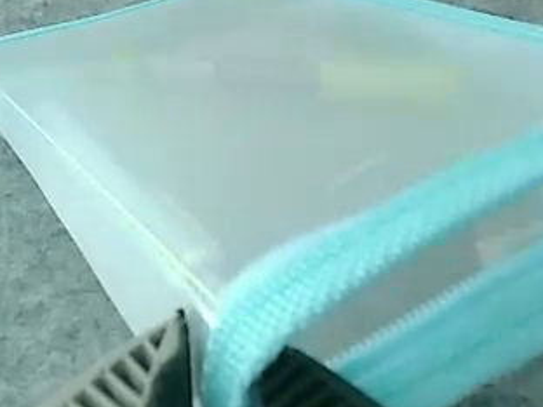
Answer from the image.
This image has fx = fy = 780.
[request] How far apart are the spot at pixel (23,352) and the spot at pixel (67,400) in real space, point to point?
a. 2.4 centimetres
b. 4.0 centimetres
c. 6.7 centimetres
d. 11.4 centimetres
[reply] d
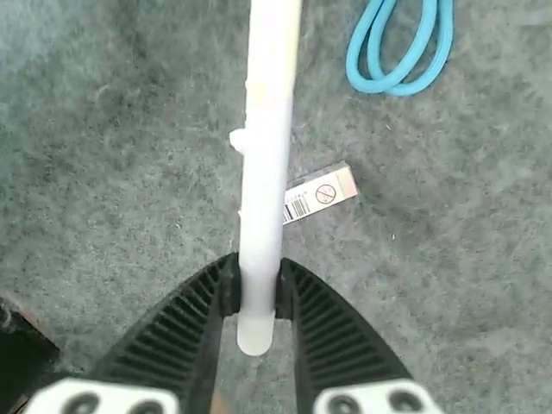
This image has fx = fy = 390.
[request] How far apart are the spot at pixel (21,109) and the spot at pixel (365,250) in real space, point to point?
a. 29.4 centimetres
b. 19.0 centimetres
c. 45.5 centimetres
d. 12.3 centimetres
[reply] b
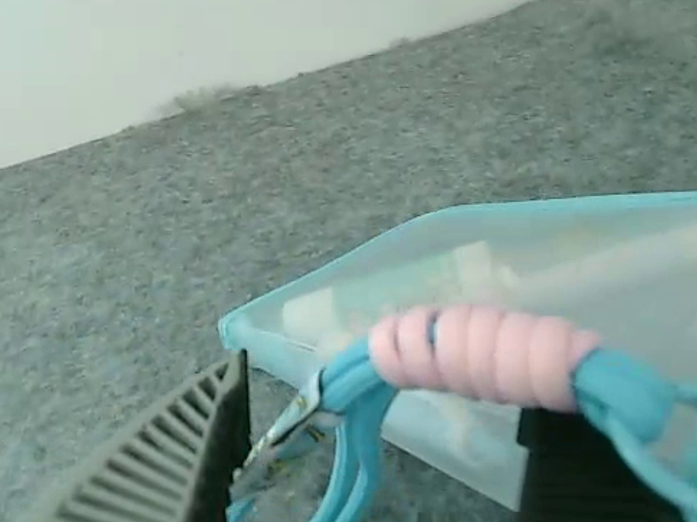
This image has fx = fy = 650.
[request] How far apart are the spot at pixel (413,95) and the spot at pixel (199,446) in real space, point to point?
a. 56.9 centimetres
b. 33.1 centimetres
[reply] b
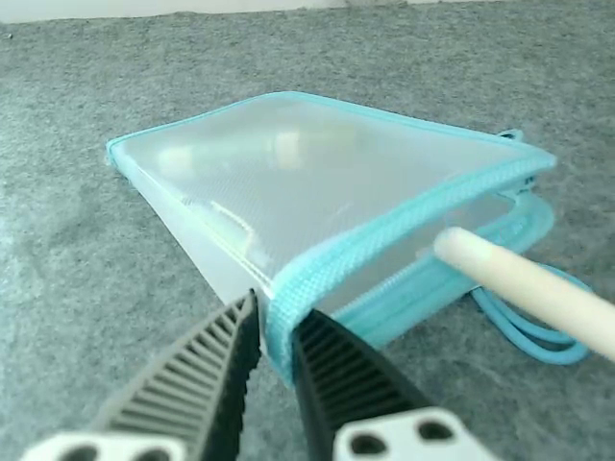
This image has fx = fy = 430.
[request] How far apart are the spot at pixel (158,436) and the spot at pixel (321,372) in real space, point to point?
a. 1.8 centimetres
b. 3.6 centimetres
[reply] b
